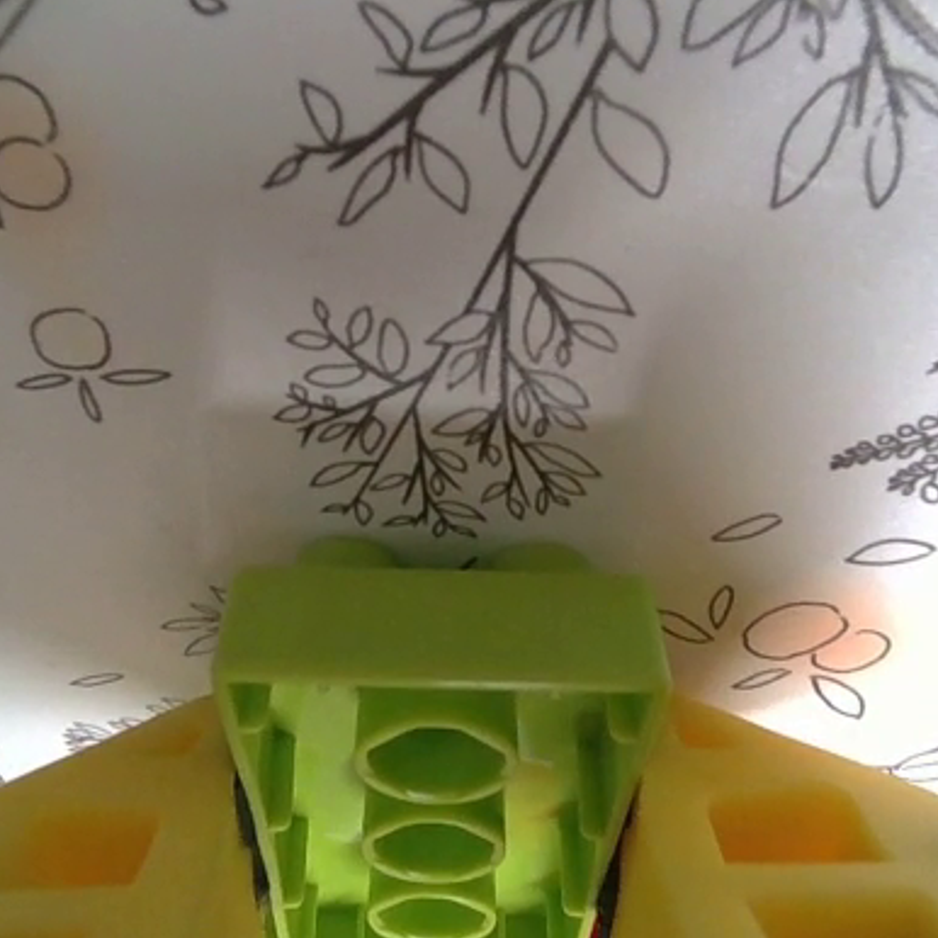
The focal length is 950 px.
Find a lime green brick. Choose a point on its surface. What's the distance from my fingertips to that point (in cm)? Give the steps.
Where the fingertips would meet: pixel (432, 739), depth ≈ 9.3 cm
Lime green brick: pixel (443, 730), depth ≈ 7.7 cm
Ahead = object depth - fingertip depth = 7.7 - 9.3 = -1.6 cm
Right of the fingertips ≈ 0.1 cm
Down from the fingertips ≈ -0.7 cm
Distance = √(ahead² + right² + down²) = √((-1.6)² + 0.1² + (-0.7)²) = 1.7 cm
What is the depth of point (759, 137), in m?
0.05
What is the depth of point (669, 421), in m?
0.07
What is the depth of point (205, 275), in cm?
6.2
